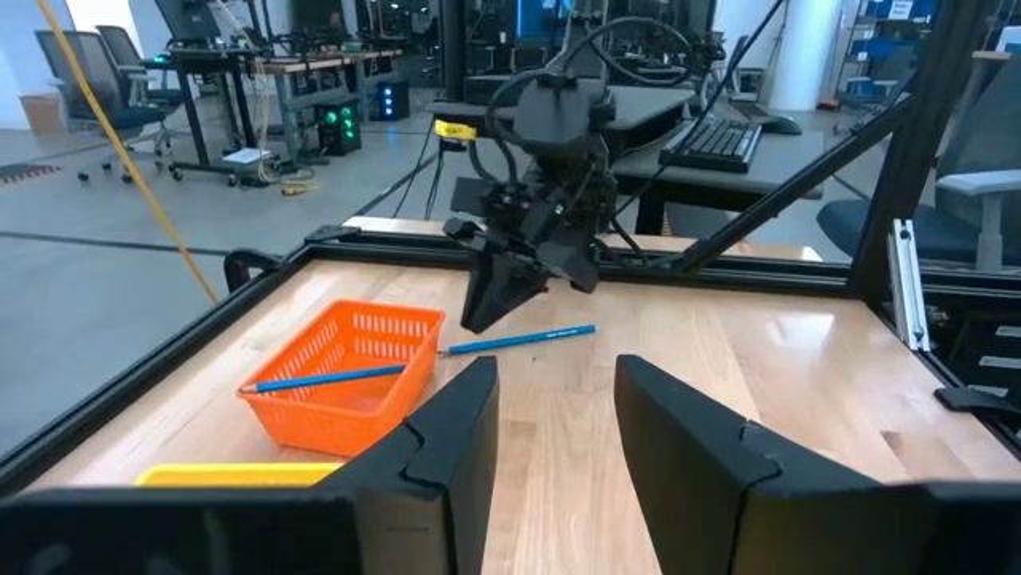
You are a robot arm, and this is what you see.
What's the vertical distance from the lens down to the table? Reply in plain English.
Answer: The camera is at 30.1cm.
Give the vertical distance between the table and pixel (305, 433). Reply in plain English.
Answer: It's 2.6cm up.
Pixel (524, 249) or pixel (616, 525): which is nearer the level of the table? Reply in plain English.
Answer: It's pixel (616, 525).
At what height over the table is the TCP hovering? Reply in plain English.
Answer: The tips are 23.2cm up.
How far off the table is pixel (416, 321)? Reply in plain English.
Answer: Its height is 4.5cm.
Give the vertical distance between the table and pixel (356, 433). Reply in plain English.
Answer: It's 3.5cm up.
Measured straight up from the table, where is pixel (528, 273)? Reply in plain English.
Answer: It's 9.0cm up.
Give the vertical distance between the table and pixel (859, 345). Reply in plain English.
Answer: It's 0.0cm up.
